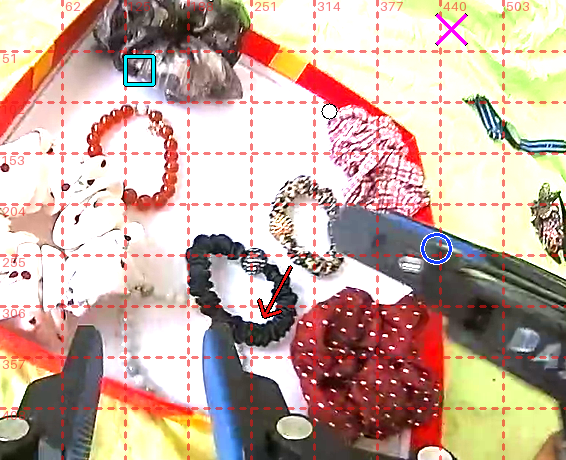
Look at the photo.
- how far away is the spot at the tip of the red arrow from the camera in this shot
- 223 millimetres
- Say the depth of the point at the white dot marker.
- 349 millimetres
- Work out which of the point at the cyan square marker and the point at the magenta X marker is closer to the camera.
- the point at the cyan square marker
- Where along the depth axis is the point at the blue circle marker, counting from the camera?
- 139 millimetres
